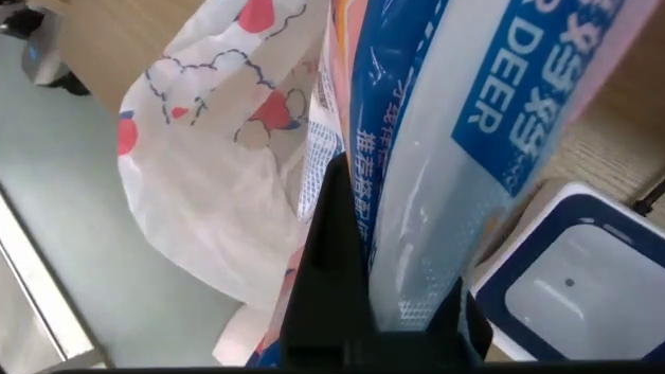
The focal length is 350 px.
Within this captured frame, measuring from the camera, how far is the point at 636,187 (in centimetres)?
20.7

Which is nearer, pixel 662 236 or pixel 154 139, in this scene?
pixel 662 236

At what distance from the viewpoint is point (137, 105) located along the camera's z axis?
225mm

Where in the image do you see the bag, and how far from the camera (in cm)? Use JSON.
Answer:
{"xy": [226, 177], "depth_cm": 28.6}

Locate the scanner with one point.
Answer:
(574,283)

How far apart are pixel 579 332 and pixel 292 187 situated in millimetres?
213

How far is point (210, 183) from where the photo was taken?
276 millimetres

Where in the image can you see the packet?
[447, 156]

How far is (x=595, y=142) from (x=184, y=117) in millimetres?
277

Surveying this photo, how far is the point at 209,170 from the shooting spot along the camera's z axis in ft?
0.914

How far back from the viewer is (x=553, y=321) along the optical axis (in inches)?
6.69

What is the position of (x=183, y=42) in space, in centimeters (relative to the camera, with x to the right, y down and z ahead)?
(-9.5, -9.2, 21.8)

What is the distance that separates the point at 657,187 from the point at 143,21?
1.614 ft

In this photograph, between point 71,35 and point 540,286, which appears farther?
point 71,35

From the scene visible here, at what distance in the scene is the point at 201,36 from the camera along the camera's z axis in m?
0.214

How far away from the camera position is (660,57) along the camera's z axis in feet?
0.679

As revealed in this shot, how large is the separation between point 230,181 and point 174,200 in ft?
0.158

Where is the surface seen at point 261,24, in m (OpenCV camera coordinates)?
(-0.044, -0.099, 0.210)

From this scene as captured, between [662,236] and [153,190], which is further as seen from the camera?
[153,190]

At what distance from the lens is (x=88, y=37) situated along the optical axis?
436 mm
